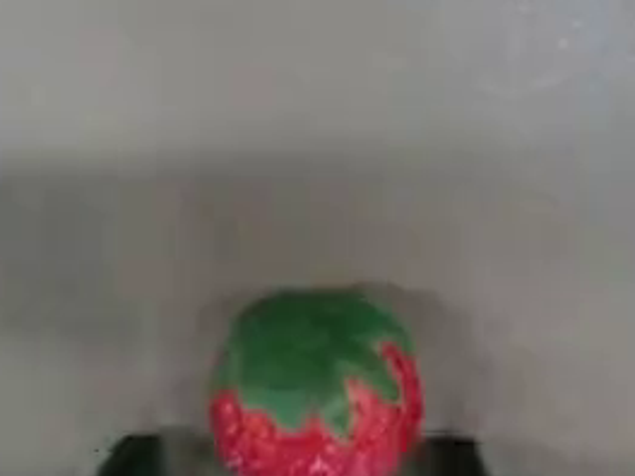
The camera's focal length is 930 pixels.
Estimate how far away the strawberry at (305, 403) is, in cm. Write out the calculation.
Physical span ≈ 3.4 cm
Opposite edges: (235, 475), (394, 315)
Apparent span = √((394 - 235)² + (475 - 315)²) = 226 px
Distance from the camera = focal length · physical span / apparent span = 930 · 3.4 / 226 = 14.0 cm
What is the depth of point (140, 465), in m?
0.138
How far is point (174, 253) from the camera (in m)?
0.155
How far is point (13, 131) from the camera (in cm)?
15.5
